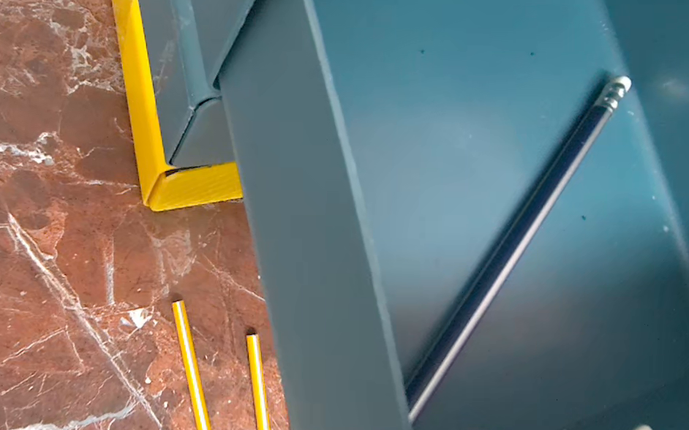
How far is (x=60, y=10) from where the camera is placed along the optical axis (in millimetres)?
278

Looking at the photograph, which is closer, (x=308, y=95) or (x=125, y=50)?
(x=308, y=95)

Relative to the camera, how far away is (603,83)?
0.785 feet

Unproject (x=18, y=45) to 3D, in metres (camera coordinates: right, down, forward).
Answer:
(-0.200, -0.099, 0.260)

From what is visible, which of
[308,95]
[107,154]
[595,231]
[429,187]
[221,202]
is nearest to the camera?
[308,95]

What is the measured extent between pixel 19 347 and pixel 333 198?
0.223m

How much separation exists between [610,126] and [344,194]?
0.562 ft

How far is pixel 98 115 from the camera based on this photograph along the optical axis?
0.909 ft

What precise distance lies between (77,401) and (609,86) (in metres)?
0.285

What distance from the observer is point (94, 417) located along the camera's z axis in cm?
24.5

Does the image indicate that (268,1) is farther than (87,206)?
No

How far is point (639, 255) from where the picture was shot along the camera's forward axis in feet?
0.748

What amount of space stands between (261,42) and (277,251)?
1.99 inches

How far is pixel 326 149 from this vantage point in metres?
0.103

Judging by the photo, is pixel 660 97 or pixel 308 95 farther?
pixel 660 97

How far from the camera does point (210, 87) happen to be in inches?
5.93

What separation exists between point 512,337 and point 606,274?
0.050 m

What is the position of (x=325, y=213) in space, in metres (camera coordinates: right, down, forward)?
(-0.005, -0.001, 0.108)

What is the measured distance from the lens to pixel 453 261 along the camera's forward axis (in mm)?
186

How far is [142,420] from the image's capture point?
25.8 cm

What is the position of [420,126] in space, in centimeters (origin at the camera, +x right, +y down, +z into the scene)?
(2.5, -3.0, 18.9)

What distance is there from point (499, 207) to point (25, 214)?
23.6cm

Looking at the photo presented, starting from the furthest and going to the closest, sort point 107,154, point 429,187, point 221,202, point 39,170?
point 221,202 > point 107,154 > point 39,170 > point 429,187
